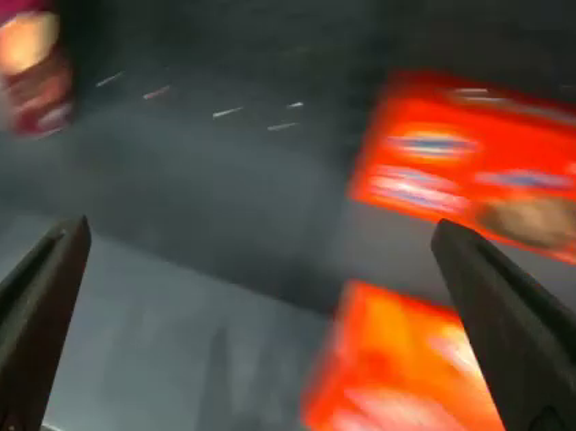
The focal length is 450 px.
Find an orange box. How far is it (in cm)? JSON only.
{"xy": [545, 172], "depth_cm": 29.1}
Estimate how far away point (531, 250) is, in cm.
33.7
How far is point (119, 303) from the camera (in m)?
0.31
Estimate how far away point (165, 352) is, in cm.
28.8
